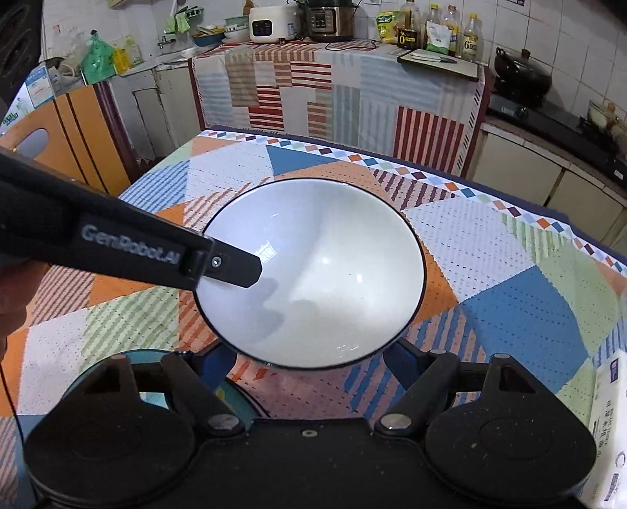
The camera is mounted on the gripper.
Query: What's the z-distance of the spot at pixel x=377, y=325 from the camera? Tell me briefly.
Result: I'd estimate 12.9 cm.
Query: What distance separates the spot at pixel x=222, y=116 from the camera? Tell me briefly.
Result: Roughly 129.6 cm.
Query: Let me check the distance from the spot at pixel x=222, y=116 to the spot at pixel x=370, y=395. Tell me briefly.
Result: About 150.0 cm.
